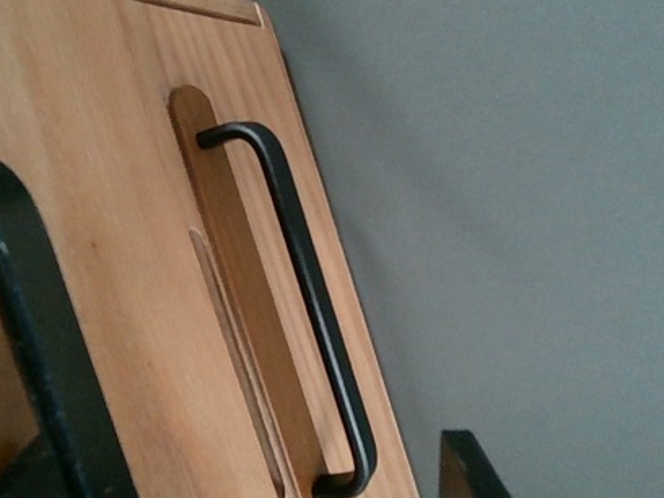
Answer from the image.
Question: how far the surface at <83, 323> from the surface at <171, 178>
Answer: ~7.4 cm

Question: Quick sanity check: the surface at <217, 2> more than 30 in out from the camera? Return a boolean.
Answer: false

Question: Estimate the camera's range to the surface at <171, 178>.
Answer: ~22.3 cm

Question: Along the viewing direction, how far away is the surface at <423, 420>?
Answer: ~40.3 cm

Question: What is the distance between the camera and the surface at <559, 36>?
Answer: ~32.7 cm

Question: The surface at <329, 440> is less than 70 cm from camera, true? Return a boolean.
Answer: true

